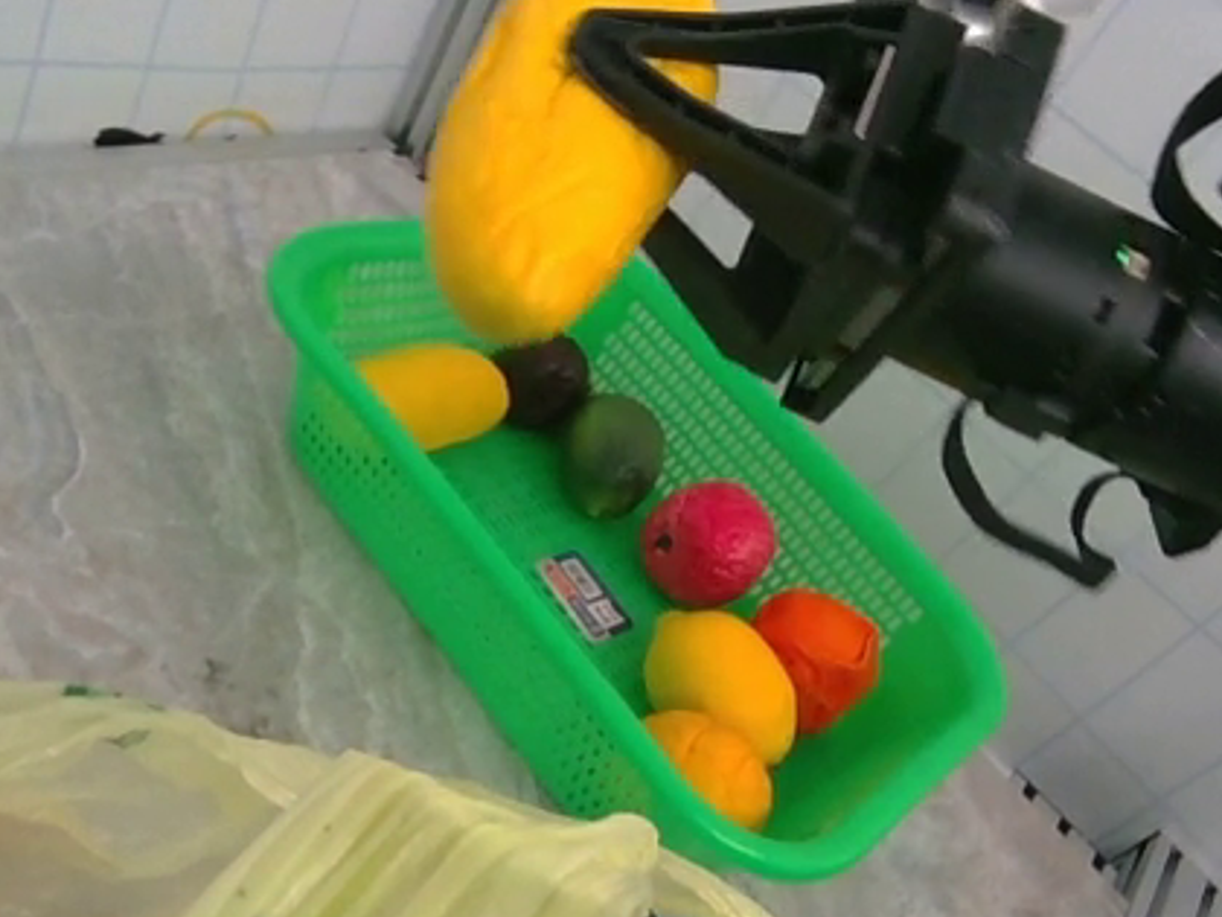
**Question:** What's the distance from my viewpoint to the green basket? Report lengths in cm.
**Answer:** About 45.6 centimeters

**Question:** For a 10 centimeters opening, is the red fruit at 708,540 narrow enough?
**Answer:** Yes

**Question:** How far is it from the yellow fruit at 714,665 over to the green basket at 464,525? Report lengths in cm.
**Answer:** About 15.1 centimeters

